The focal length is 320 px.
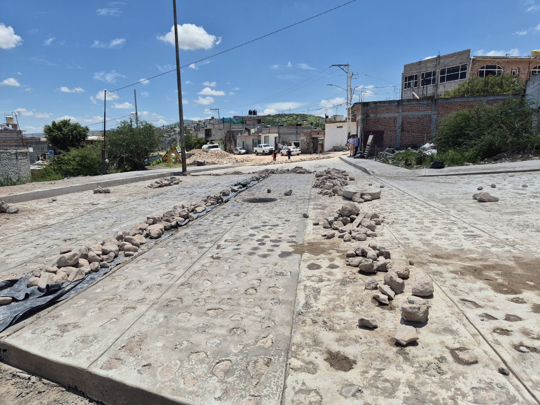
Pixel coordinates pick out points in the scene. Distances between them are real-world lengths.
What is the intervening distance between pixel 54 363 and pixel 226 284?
1.47m

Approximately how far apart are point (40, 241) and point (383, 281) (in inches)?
201

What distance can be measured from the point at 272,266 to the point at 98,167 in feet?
85.0

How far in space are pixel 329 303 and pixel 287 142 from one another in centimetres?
5603

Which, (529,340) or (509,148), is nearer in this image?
(529,340)

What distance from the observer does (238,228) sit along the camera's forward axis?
531cm

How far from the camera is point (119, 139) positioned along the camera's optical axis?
26156 millimetres

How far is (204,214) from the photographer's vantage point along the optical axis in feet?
21.6

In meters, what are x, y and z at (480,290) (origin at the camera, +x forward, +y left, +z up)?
(2.79, -1.86, -0.77)

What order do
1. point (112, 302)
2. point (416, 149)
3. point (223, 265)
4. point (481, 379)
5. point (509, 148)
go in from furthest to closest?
point (416, 149), point (509, 148), point (223, 265), point (112, 302), point (481, 379)

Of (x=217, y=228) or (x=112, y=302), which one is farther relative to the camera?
(x=217, y=228)

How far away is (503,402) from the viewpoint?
160 cm

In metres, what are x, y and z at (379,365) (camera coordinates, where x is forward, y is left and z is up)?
(1.93, -0.67, -0.99)

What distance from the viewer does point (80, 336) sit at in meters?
2.32

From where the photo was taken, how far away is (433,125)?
974 inches

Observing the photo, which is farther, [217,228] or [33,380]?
[217,228]

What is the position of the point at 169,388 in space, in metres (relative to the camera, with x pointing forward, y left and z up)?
(1.78, 0.57, -1.05)

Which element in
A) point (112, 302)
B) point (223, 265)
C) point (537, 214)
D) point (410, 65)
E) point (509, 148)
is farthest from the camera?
point (410, 65)

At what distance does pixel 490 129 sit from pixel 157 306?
751 inches

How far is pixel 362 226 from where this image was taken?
4824 mm

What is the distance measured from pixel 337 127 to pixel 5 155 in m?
36.5

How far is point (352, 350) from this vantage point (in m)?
2.08

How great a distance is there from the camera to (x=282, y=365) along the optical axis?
1.94m
